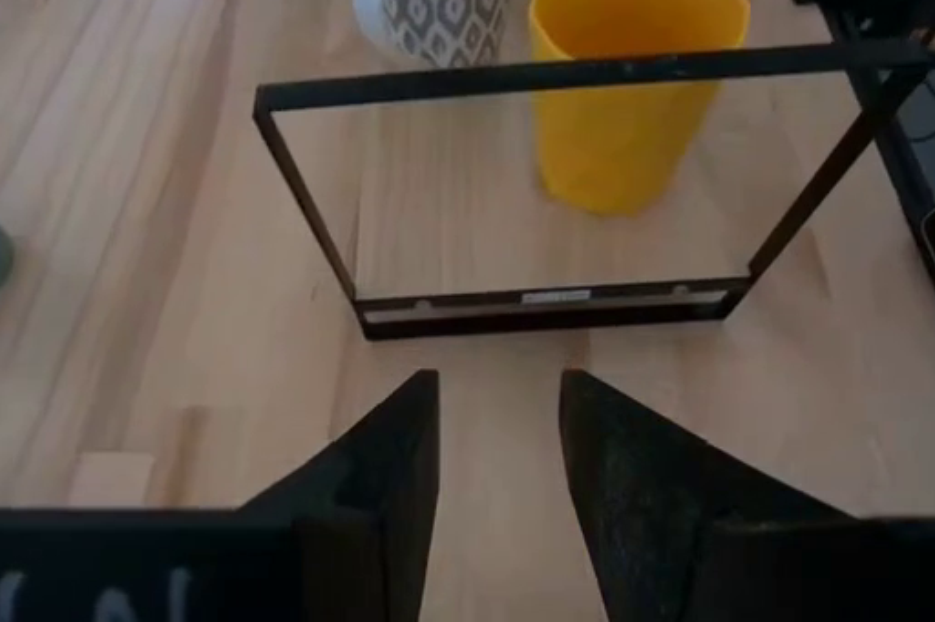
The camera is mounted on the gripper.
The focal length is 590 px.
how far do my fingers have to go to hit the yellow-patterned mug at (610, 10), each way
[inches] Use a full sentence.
In the end effector's own frame, reaching the yellow-patterned mug at (610, 10) takes a move of 2.5 inches right, 3.5 inches up and 8.6 inches forward.
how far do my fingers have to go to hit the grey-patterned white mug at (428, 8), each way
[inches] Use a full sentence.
In the end effector's own frame, reaching the grey-patterned white mug at (428, 8) takes a move of 1.0 inches left, 3.6 inches up and 9.3 inches forward.
